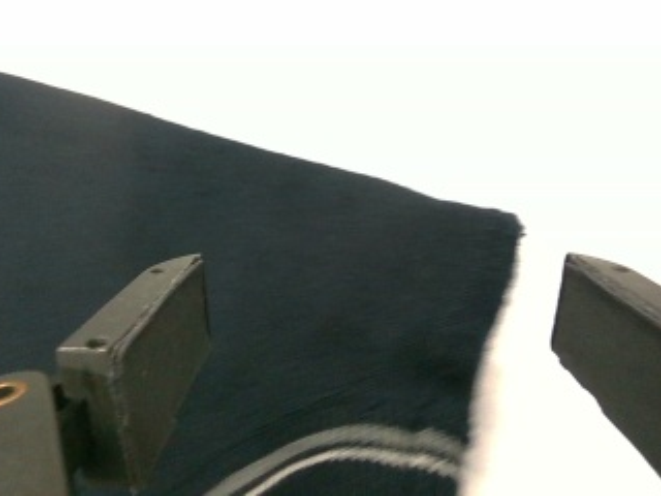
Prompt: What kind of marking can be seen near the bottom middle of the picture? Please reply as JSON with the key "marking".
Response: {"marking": "curved pale stripes"}

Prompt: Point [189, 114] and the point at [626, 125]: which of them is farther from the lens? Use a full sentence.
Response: Comparing how far point [189, 114] and the point at [626, 125] are from the camera, the farther is point [189, 114].

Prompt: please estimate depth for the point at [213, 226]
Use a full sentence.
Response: The camera is separated from the point at [213, 226] by 0.164 metres.

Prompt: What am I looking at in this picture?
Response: A dark navy piece of cloth with pale curved stripes lies against a bright white background, with a dark gripper jaw on either side of the view.

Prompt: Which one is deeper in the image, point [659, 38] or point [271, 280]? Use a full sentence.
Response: Given point [271, 280] and point [659, 38], the farther one from the lens is point [659, 38].

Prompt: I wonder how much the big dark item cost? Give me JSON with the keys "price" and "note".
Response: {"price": null, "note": "The photo can't show what it cost."}

